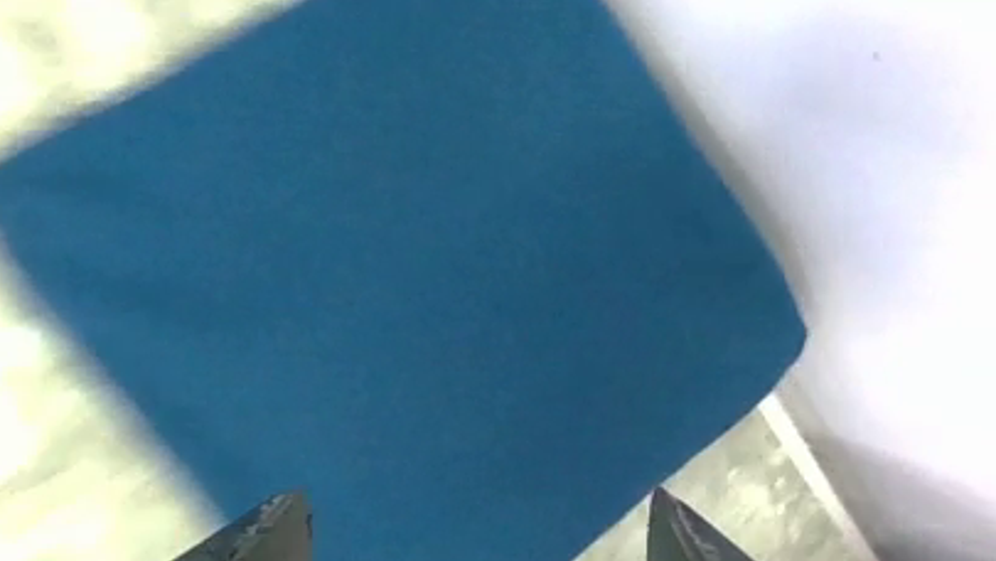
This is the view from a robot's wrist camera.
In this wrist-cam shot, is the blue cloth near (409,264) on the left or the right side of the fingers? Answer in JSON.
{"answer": "left"}

